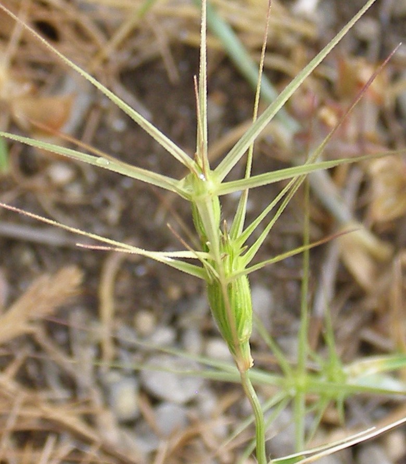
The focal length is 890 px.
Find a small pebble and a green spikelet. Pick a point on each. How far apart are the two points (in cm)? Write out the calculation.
Small pebble: pixel (171, 379), depth ≈ 15.6 cm
Green spikelet: pixel (234, 317), depth ≈ 9.6 cm
Difference in the image plane ≈ 1.9 cm
Depth difference = 15.6 - 9.6 = 6.0 cm
Total distance = √(difference in the image plane² + depth difference²) = √(1.9² + 6.0²) = 6.3 cm
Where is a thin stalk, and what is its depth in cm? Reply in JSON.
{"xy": [303, 331], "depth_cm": 12.3}
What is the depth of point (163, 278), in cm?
16.2
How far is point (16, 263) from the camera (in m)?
0.16
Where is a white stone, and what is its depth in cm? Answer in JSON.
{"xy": [170, 418], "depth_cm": 15.4}
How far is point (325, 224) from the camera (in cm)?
16.7
